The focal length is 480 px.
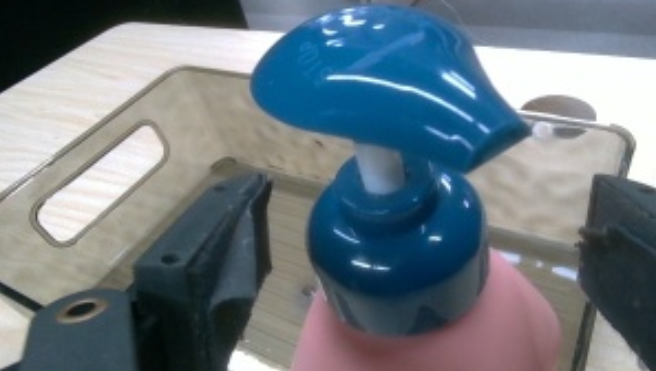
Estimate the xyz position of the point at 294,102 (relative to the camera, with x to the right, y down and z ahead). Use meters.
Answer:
(-0.004, -0.011, 0.064)

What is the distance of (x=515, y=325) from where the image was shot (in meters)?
0.10

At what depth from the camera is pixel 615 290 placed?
0.08 metres

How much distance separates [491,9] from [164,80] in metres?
1.71

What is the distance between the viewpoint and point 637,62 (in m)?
0.32

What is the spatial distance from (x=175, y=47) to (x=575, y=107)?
40.7 centimetres

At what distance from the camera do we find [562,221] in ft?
0.75

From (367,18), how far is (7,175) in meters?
0.43

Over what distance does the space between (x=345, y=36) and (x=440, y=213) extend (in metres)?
0.04

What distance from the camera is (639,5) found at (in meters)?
1.52

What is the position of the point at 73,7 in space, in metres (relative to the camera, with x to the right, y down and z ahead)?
(-0.582, -0.413, 1.163)

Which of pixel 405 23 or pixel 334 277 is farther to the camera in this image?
pixel 334 277

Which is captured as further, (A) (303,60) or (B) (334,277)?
(B) (334,277)

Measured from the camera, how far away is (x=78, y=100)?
486 millimetres

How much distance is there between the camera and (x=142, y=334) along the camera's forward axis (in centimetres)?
6.8

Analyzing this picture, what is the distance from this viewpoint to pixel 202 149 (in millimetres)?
333

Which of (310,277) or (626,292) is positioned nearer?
(626,292)

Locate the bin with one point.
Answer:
(49, 195)
